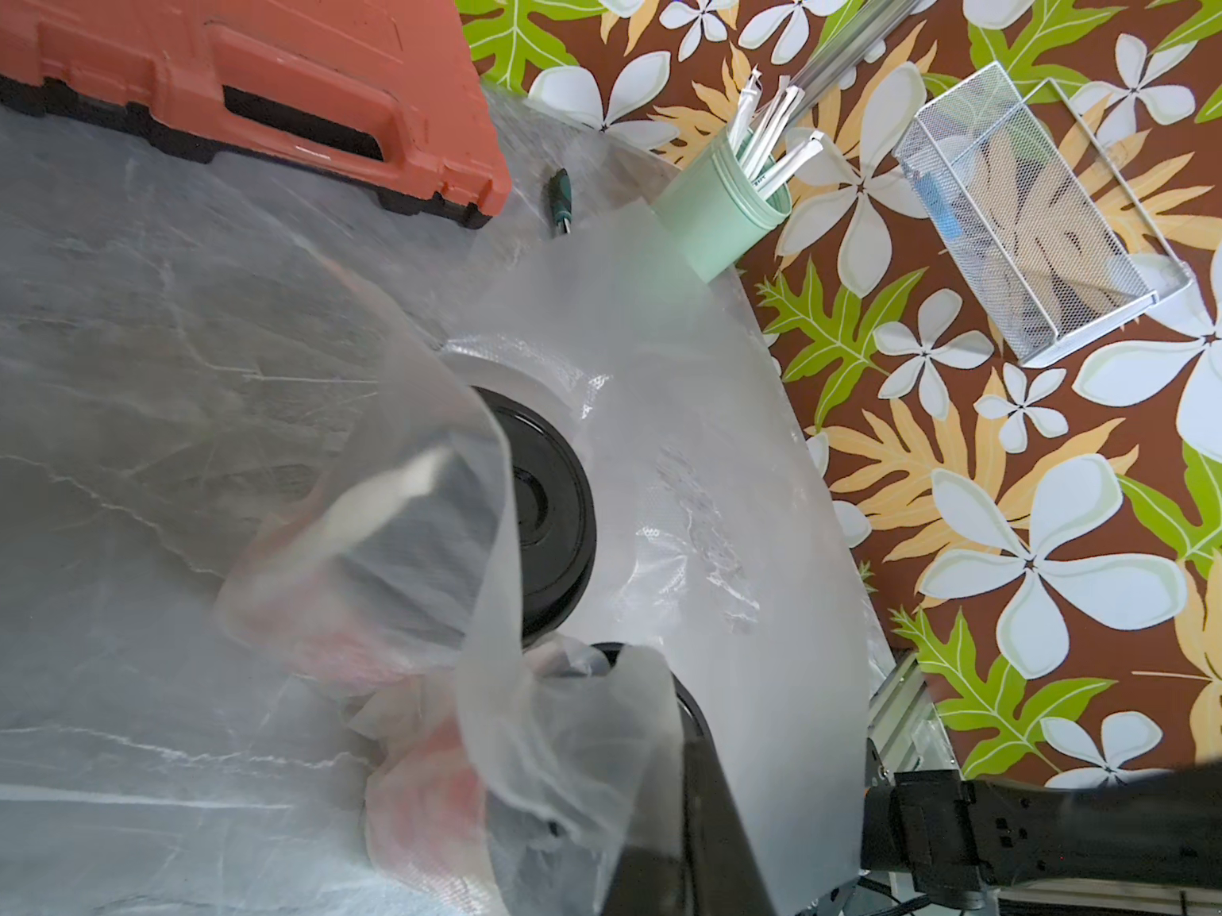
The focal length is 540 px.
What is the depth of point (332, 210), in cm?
36.5
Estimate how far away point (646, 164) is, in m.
0.713
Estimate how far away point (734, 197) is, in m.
0.520
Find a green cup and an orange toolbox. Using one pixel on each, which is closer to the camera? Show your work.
Green cup: at (712, 213), depth ≈ 53.7 cm
Orange toolbox: at (337, 87), depth ≈ 33.8 cm
Depths: 33.8 < 53.7
Closer: orange toolbox
